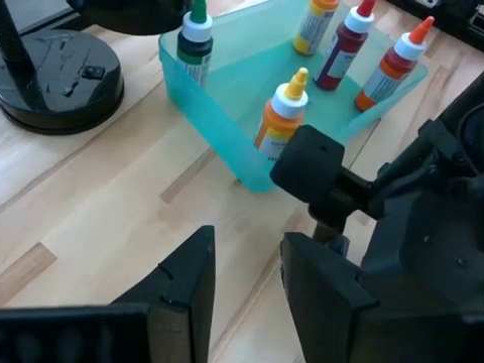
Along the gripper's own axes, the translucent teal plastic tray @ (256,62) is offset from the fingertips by 3 centimeters to the right, 6 centimeters up and 35 centimeters forward.
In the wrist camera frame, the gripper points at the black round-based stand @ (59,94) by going up.
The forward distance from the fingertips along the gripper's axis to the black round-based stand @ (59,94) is 23 centimeters.
